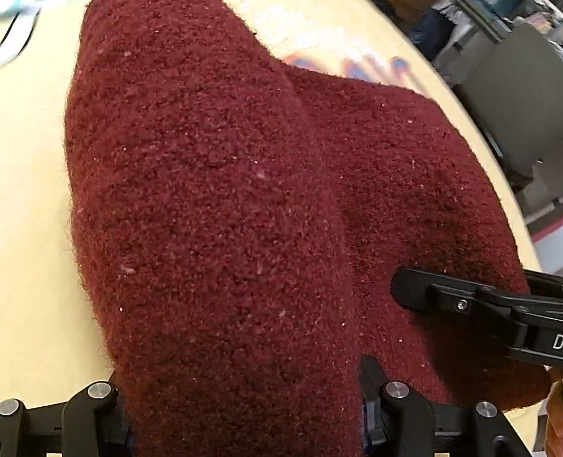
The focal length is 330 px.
Looking through the camera, the spot at (323,445) is about 6.8 cm away.
From the viewpoint of this photo, the spot at (185,353) is 6.8 cm away.
The estimated distance from the spot at (10,171) to the spot at (162,228) is 18.6 cm.
The spot at (185,353) and the spot at (323,445) sit about 4.1 cm from each other.
